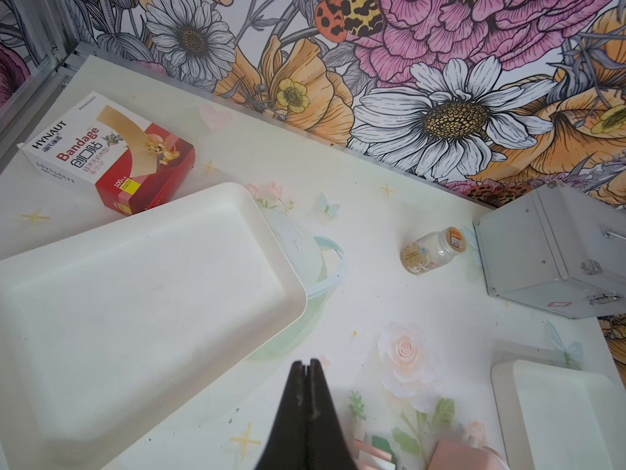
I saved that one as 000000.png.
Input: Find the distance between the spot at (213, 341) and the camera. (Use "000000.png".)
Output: Approximately 302mm.
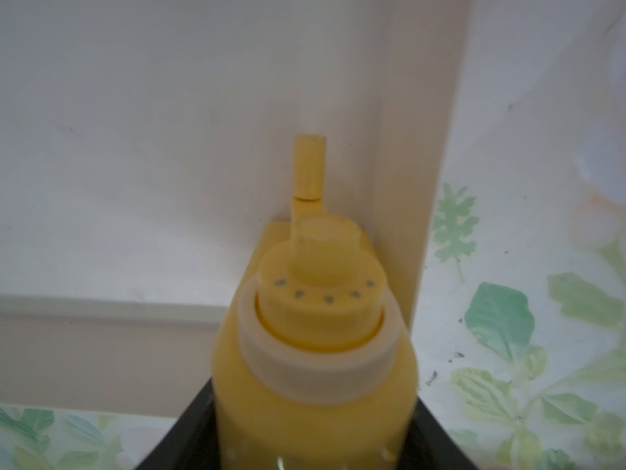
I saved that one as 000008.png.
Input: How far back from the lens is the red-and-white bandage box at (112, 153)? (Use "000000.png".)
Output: I'd estimate 296mm.
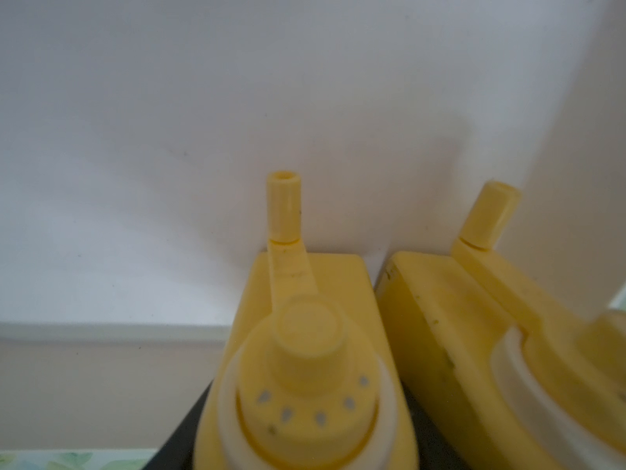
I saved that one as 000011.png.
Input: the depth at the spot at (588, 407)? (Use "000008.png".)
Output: About 160mm from the camera.
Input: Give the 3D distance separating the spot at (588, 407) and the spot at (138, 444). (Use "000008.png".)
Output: 307mm or so.
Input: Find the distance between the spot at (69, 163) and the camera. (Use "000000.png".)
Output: 275mm.
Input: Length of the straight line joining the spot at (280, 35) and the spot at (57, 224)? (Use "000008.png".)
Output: Around 137mm.
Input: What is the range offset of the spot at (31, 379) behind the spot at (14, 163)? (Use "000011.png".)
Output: Something like 40mm.
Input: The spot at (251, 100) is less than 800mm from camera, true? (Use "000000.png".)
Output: Yes
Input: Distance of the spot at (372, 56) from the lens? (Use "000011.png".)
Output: Somewhere near 81mm.
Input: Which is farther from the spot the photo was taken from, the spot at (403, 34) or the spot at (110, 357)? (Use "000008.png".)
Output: That would be the spot at (110, 357).
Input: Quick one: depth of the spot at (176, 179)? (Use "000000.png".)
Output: About 332mm from the camera.
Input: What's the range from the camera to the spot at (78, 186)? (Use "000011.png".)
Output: 96mm or so.
